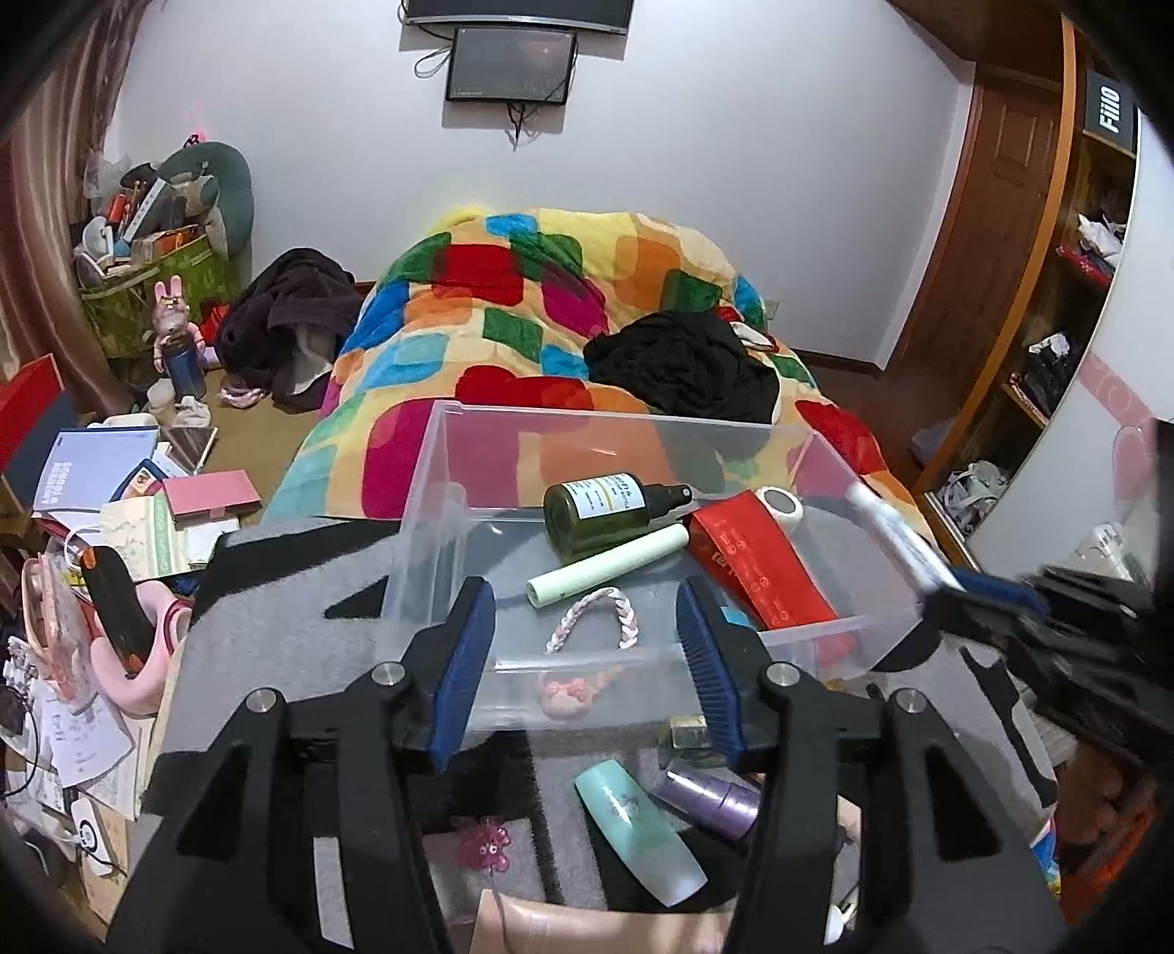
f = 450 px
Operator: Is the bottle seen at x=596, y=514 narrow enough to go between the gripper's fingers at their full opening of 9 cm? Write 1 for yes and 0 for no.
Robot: 1
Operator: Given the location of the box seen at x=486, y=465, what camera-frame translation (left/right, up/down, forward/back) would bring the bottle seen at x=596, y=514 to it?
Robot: 7 cm to the left; 3 cm up; 3 cm forward
